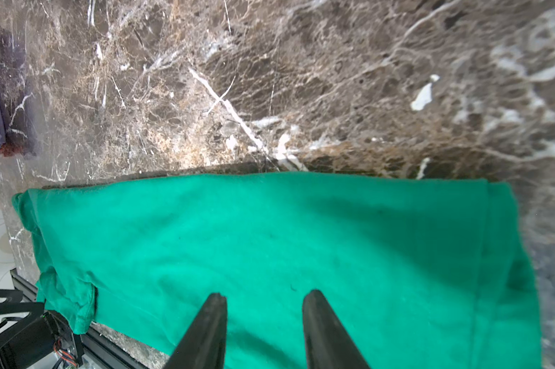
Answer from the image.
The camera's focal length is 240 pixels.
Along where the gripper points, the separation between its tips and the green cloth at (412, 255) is 0.022 m.
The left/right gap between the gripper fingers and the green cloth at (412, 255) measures 0.069 m right.
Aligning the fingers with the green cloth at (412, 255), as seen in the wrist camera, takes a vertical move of 0.003 m up.
